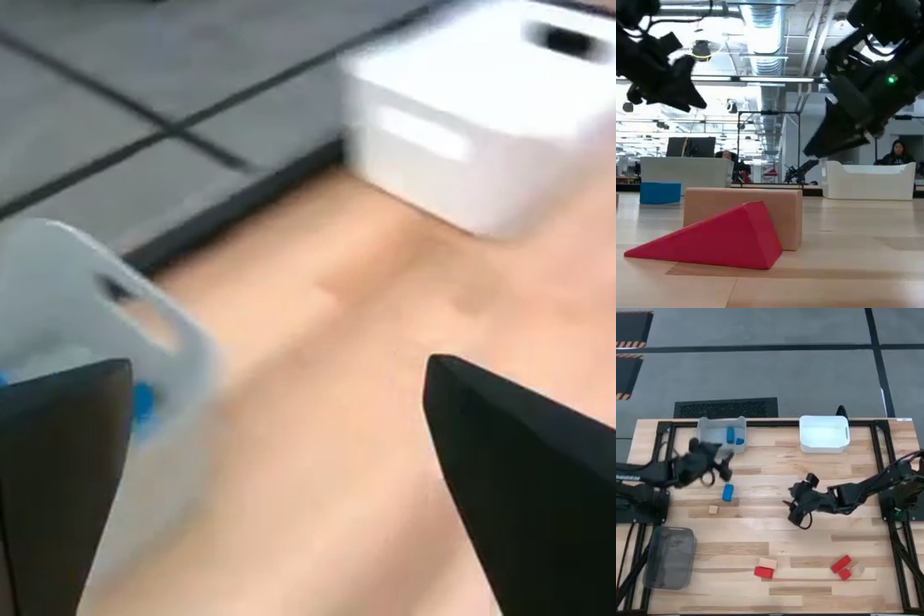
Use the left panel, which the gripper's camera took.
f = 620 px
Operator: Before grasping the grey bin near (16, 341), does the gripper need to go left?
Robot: yes
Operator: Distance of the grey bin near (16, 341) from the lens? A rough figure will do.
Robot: roughly 320mm
